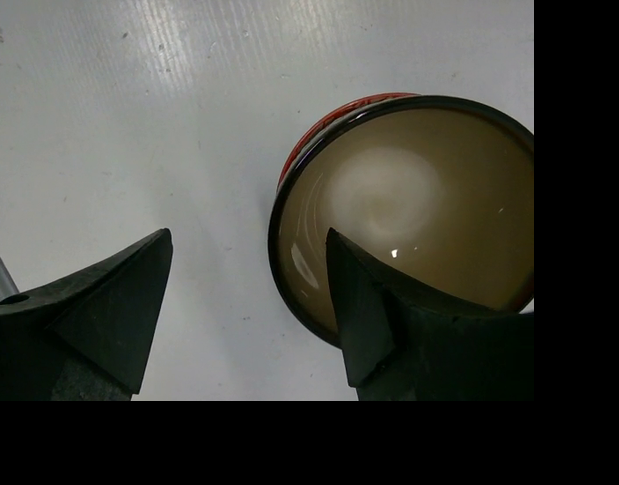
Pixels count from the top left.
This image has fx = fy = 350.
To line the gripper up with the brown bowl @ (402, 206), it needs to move 8.5cm right.
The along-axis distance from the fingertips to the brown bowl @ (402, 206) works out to 3.8cm.
